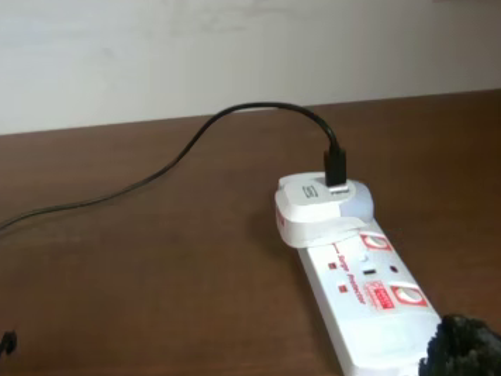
State the distance between the gripper fingertips and the white adapter at x=382, y=320. Measure in millimetres.
Answer:
205 mm
